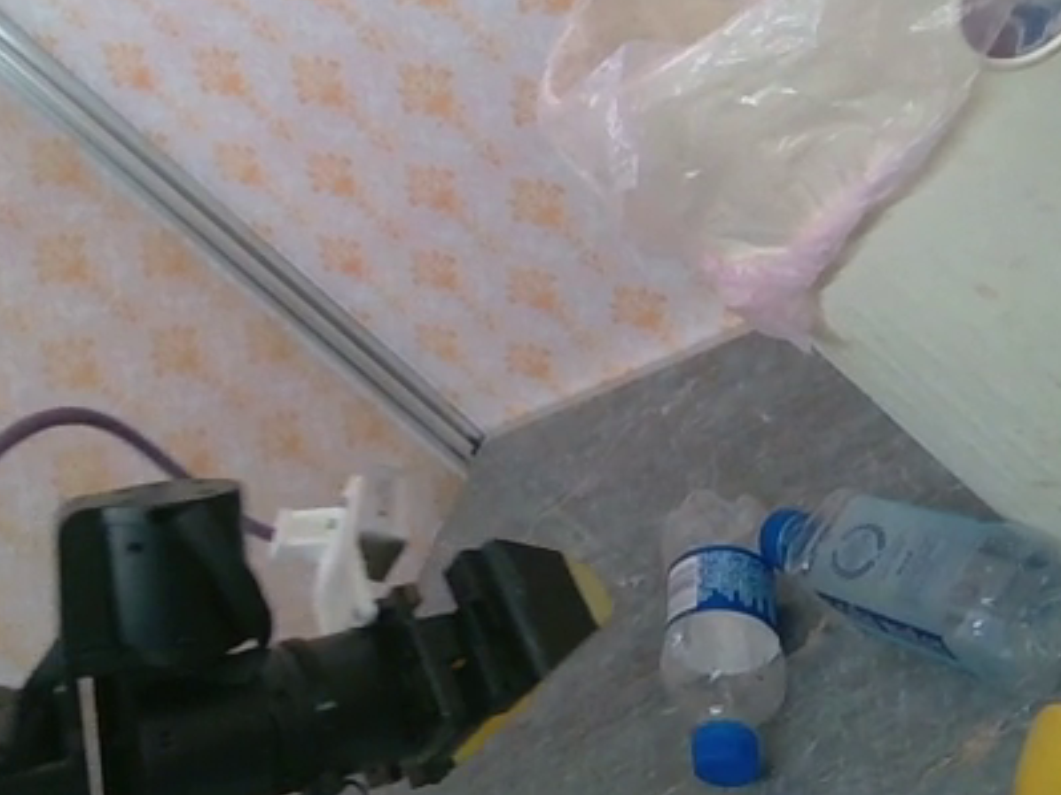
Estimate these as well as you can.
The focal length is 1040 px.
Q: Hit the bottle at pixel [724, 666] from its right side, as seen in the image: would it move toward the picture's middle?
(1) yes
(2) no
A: 1
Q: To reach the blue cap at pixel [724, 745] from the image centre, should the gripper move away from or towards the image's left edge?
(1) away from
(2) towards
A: 1
